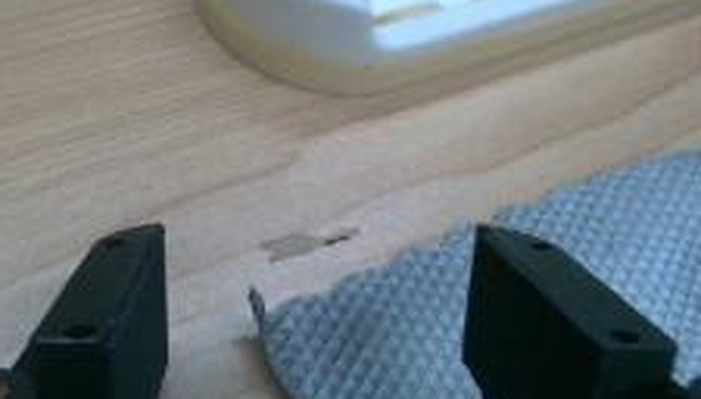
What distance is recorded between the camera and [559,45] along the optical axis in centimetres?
18.6

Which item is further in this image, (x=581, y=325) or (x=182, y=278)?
(x=182, y=278)

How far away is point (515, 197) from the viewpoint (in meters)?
0.15

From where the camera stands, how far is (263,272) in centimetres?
12.5

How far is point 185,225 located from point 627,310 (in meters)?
0.08

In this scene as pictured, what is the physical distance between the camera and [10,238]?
0.377ft

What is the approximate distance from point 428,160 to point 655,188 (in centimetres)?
5.1

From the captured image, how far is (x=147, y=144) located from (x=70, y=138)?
1.6 centimetres

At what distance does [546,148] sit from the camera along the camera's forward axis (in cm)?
16.4

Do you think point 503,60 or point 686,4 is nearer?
point 503,60

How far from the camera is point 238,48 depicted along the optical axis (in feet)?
0.50

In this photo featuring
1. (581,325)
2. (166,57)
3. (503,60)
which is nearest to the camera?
(581,325)

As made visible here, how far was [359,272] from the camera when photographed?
0.419ft

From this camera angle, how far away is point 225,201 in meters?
0.13

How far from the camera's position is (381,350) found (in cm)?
11.8

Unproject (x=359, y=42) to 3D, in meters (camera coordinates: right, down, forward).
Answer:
(0.001, -0.032, 0.144)

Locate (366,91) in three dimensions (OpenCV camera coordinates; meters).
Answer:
(0.003, -0.024, 0.157)

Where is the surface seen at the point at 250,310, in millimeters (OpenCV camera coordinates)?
(-18, 20, 120)

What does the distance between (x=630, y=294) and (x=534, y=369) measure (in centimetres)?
6.9

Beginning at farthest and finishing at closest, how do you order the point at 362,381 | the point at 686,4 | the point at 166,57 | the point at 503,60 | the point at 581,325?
the point at 686,4 > the point at 503,60 > the point at 166,57 > the point at 362,381 > the point at 581,325

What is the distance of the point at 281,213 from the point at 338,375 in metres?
0.04

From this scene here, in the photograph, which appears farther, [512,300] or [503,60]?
[503,60]

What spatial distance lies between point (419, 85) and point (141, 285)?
0.328ft
